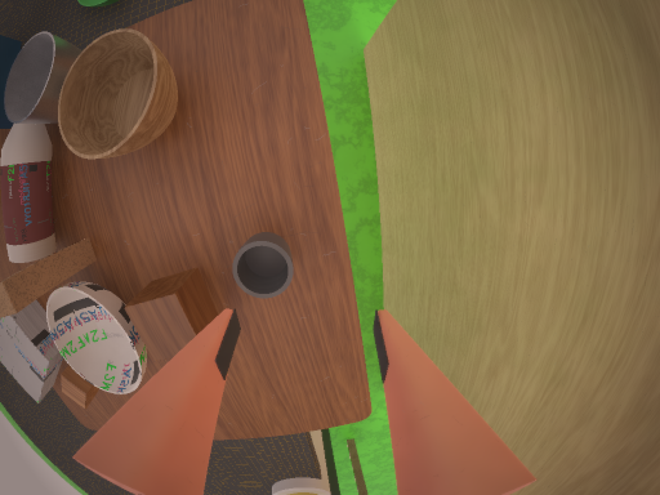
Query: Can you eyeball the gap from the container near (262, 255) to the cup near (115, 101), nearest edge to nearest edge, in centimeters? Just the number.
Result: 9.0
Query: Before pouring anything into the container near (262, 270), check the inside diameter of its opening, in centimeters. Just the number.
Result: 3.3
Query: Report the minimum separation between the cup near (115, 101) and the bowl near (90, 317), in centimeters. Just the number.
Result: 9.7
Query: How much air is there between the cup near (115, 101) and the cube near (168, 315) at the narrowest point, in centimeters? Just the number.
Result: 9.0
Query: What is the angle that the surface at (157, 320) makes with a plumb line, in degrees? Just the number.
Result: 90
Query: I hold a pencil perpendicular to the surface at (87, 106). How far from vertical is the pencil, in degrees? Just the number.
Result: 80
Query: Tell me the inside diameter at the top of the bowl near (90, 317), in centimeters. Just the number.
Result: 10.3
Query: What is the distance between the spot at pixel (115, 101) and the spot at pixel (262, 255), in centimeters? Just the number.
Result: 16.7
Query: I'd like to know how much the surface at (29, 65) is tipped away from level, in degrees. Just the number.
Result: 88
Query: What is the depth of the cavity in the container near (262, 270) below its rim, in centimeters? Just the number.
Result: 2.6
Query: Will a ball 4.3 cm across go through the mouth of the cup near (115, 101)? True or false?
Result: True
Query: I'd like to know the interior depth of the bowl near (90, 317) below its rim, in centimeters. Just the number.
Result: 4.2
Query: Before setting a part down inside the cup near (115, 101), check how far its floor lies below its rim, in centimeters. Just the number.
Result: 5.0
